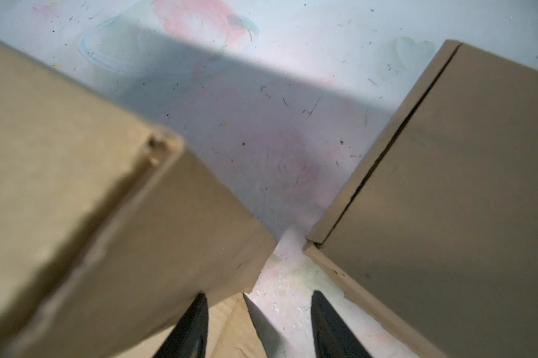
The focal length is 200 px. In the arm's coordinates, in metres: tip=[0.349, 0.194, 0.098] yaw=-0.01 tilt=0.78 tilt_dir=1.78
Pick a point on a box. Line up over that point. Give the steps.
Box: pixel (423, 237)
Spot straight below the gripper: (274, 279)
Error right in the image ≈ 0.092 m
Error up in the image ≈ 0.028 m
Image right, in the arm's axes = (cos(yaw), sin(yaw)) = (cos(-0.01), sin(-0.01)) = (1.000, -0.010)
Image up, in the arm's axes = (-sin(yaw), cos(yaw)) = (0.010, 1.000)
Move = error right × image right + error up × image up = 0.092 × (1.000, -0.010) + 0.028 × (0.010, 1.000) = (0.092, 0.027) m
New position = tip + move = (0.349, 0.194) + (0.092, 0.027) = (0.441, 0.221) m
Distance to move = √(0.092² + 0.027²) = 0.096 m
Already lined up (within 0.02 m)? 0.096 ≥ 0.02, so no
